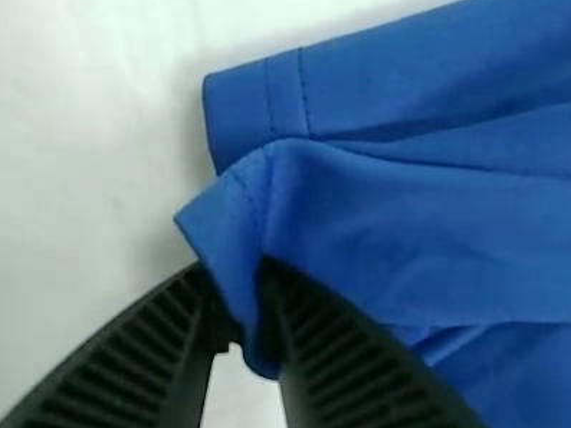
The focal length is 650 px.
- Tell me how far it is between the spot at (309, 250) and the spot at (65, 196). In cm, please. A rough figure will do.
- Straight line: 5 cm.
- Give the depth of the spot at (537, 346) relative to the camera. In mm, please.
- The depth is 134 mm.
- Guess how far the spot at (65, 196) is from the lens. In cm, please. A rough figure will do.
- Roughly 14 cm from the viewpoint.
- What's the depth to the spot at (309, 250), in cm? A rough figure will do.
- Looks like 13 cm.
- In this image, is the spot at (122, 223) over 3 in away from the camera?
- Yes.
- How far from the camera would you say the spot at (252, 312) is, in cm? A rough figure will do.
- The depth is 12 cm.
